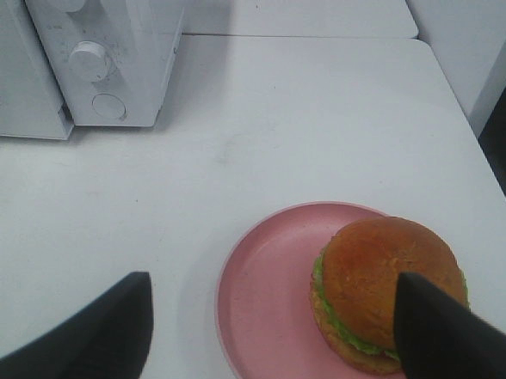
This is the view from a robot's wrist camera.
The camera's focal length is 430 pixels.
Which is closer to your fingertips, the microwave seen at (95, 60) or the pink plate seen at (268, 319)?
The pink plate.
